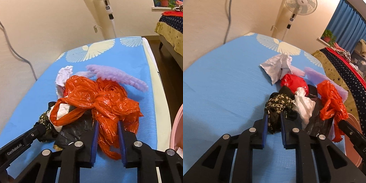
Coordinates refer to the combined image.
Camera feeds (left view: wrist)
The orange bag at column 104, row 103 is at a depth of 13 cm.
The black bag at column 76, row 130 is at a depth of 13 cm.
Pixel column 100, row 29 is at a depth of 131 cm.
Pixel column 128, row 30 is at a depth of 124 cm.
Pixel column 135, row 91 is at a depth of 20 cm.
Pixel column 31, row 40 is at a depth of 42 cm.
